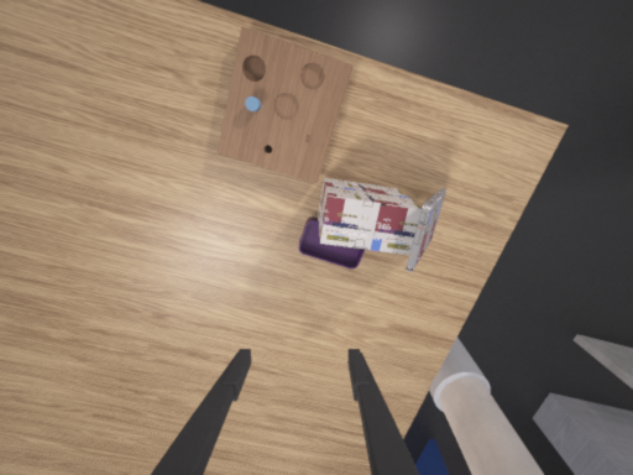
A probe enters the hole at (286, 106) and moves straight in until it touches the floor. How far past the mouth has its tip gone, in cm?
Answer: 0.4
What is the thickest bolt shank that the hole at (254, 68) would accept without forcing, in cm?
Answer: 2.5
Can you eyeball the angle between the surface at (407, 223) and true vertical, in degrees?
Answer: 90
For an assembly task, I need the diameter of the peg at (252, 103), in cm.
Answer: 1.4
